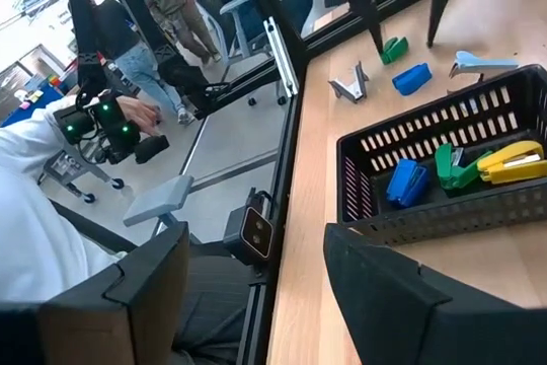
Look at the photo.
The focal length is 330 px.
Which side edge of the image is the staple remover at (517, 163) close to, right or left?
right
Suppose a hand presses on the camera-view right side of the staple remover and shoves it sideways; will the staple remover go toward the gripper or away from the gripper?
toward the gripper
